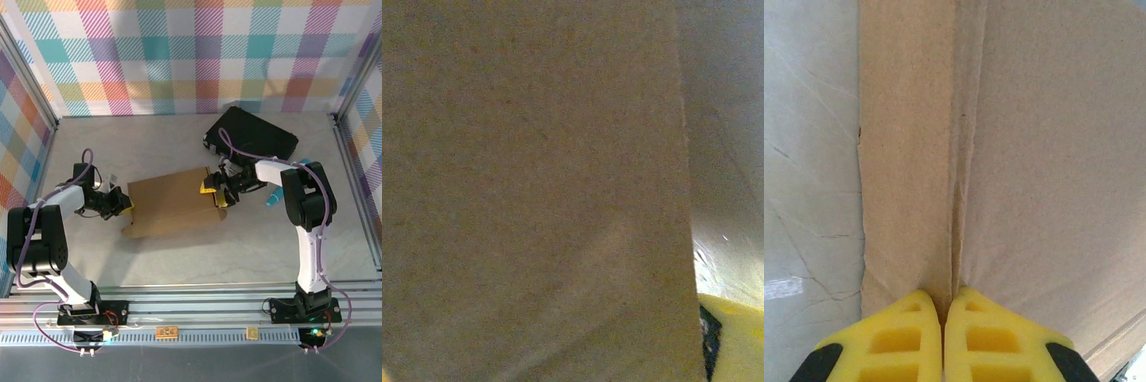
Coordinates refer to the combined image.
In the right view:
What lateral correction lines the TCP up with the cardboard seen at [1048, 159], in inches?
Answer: Measured sideways from the fingers, the position of the cardboard seen at [1048, 159] is 2.1in right.
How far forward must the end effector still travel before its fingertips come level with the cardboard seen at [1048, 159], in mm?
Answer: Depth-wise, along the approach, the cardboard seen at [1048, 159] lies in front of the fingers by 82mm.
